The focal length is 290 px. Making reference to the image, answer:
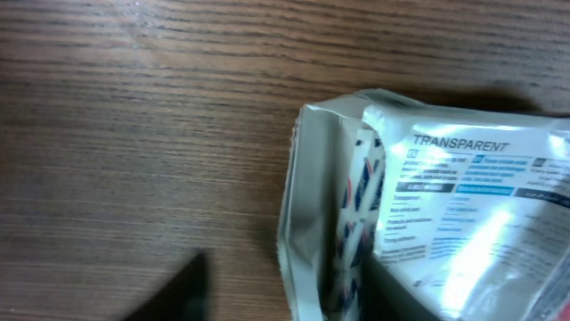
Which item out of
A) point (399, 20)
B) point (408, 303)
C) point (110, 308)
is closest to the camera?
point (408, 303)

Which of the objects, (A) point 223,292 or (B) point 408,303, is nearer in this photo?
(B) point 408,303

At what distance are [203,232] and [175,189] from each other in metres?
0.023

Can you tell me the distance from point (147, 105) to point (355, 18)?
78 millimetres

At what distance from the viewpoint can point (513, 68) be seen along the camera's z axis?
98mm

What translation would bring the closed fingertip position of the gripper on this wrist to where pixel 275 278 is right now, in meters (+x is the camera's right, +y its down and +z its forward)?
(-0.004, 0.022, 0.041)

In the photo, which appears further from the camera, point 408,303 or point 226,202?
point 226,202

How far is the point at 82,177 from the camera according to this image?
0.117 meters

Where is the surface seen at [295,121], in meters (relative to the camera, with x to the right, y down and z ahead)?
(0.003, -0.014, 0.106)

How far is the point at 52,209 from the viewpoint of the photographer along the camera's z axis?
0.123 metres

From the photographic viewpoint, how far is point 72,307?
0.146 meters

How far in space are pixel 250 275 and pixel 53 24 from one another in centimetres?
12.3

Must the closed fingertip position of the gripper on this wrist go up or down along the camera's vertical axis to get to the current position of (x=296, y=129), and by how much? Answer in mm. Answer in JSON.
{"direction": "up", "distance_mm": 45}

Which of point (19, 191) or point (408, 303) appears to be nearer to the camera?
point (408, 303)

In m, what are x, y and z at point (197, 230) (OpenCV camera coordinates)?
(-0.039, 0.030, 0.126)

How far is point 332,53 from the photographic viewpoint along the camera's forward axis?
97 millimetres

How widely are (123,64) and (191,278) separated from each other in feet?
0.247

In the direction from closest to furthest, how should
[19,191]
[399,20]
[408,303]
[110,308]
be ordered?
[408,303]
[399,20]
[19,191]
[110,308]

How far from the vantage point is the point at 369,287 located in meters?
0.071

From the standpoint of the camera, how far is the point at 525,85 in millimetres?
100

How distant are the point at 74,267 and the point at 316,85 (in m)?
0.140

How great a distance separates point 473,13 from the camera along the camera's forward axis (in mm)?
91

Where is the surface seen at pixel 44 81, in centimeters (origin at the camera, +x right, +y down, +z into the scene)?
(-8.6, -2.8, 10.2)

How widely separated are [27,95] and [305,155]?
0.103 m

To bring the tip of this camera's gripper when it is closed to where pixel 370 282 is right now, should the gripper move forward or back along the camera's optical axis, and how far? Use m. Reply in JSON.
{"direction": "back", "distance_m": 0.022}

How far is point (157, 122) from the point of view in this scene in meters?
0.107

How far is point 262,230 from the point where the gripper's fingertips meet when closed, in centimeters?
3.2
